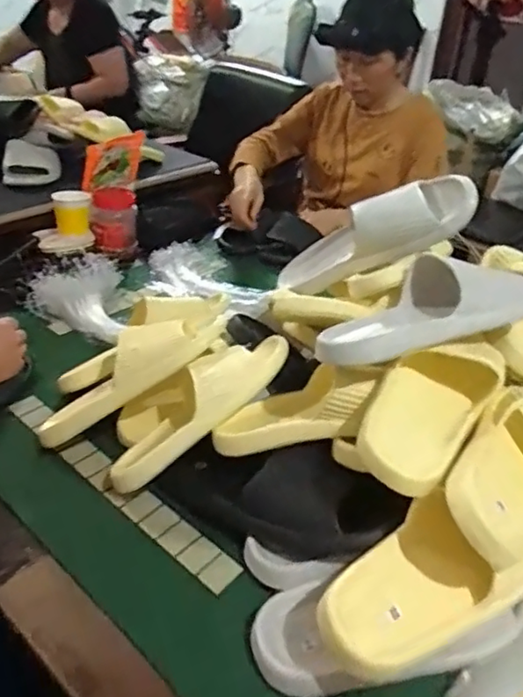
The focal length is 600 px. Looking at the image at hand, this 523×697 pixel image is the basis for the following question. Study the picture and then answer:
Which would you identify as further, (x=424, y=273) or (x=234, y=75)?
(x=234, y=75)

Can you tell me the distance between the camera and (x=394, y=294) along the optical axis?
696mm

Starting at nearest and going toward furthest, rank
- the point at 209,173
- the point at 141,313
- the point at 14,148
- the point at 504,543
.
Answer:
the point at 504,543 → the point at 141,313 → the point at 14,148 → the point at 209,173

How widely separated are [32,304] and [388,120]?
855 mm

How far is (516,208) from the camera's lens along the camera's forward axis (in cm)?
202.7

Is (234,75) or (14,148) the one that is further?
(234,75)

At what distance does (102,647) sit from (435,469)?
0.331 m

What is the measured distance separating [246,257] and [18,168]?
0.508 m

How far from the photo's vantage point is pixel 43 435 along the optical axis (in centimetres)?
72.1

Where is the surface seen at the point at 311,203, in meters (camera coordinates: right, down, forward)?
(0.120, -0.346, 1.404)

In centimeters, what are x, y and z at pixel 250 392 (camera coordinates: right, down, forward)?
(-1.2, 4.6, 67.7)

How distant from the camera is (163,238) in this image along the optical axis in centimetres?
126.7

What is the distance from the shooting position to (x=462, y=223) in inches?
28.03

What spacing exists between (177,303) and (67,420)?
22.0 cm

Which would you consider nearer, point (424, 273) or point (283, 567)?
point (283, 567)

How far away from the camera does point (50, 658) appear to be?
0.558m

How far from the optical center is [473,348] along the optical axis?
617mm

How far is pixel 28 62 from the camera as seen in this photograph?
1848 millimetres

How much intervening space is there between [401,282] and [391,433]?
8.11 inches

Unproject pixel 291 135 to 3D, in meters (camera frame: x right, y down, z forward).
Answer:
(0.074, -0.520, 1.420)

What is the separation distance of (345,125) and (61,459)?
0.998m

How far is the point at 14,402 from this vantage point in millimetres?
794

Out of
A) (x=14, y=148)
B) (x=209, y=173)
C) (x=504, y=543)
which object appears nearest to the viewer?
(x=504, y=543)
